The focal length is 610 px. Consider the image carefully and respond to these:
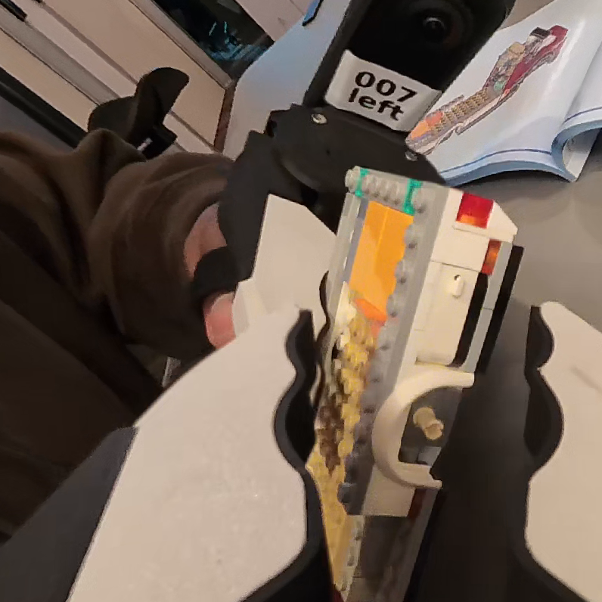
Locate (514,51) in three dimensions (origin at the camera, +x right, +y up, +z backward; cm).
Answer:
(12.9, 14.5, -34.9)

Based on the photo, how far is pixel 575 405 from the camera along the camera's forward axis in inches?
3.44

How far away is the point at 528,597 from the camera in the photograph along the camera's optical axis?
6.5cm

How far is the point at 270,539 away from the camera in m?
0.075

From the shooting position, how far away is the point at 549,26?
326mm

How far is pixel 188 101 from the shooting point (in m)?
3.923

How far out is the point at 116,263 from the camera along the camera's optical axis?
0.408 metres

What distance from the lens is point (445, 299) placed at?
127mm

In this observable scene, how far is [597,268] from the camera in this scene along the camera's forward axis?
229 millimetres

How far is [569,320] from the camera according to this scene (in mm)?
109
